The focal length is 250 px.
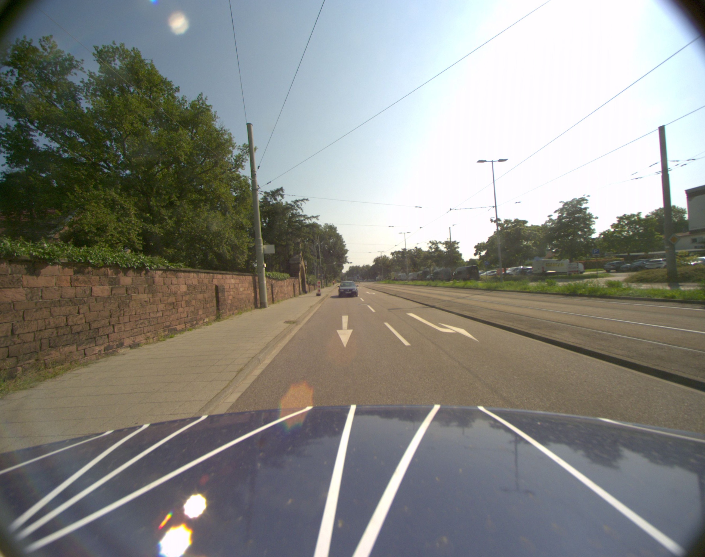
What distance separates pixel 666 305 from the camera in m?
8.59

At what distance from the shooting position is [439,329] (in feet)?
25.5

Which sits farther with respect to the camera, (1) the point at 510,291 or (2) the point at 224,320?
(1) the point at 510,291

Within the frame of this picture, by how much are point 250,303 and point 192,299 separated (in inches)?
190

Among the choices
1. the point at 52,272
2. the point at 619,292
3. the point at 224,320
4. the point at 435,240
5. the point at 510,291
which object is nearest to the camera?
the point at 52,272

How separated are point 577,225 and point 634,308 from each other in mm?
27233

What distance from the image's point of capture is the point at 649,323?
6552mm

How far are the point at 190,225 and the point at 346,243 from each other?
54300mm

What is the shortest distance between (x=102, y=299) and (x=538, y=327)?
35.3 ft

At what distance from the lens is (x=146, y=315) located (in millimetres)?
6248

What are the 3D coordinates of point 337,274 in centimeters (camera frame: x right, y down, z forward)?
(-445, -178, 6863)

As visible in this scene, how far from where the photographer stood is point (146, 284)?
6332 mm

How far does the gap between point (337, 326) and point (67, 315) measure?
21.0 feet

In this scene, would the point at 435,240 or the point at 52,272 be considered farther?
the point at 435,240

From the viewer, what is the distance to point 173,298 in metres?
7.28

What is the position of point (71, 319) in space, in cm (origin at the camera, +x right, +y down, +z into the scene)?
(-520, 70, 456)

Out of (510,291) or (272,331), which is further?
(510,291)

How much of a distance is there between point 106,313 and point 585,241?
43.0 meters

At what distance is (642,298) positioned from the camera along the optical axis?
949cm

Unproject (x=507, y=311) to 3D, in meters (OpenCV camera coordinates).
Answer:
(6.22, 1.23, 10.04)

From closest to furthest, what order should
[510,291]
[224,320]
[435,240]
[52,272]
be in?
[52,272], [224,320], [510,291], [435,240]

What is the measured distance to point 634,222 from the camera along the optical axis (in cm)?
3919

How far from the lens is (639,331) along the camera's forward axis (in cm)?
596
